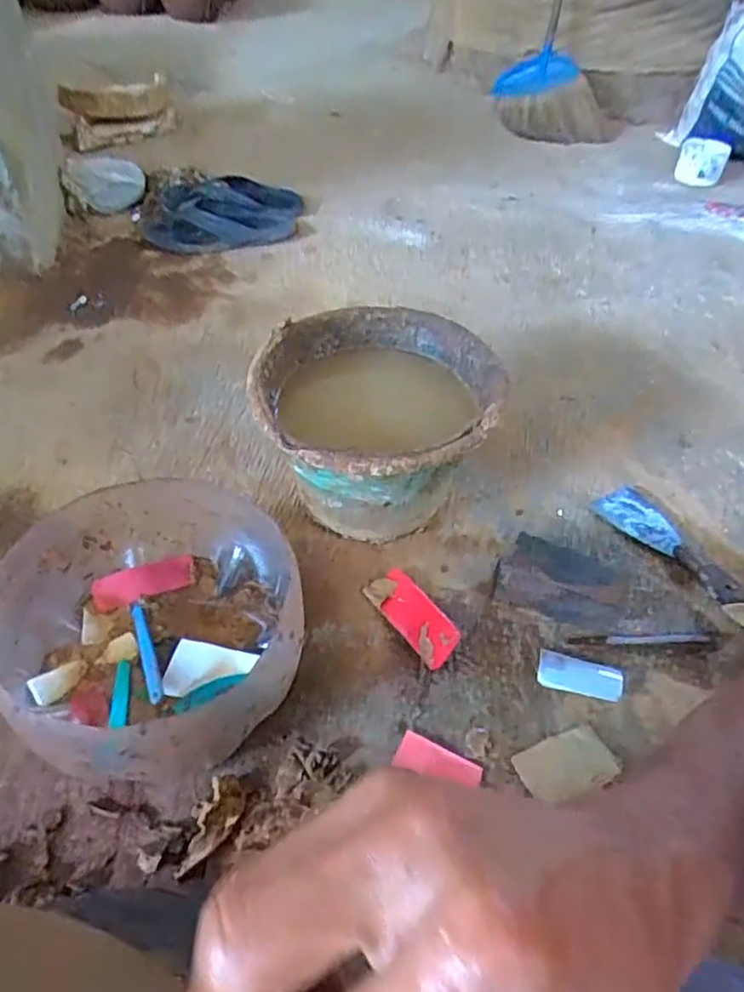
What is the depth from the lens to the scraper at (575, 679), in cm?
62.6
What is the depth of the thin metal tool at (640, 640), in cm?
65.1
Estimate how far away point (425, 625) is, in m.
0.66
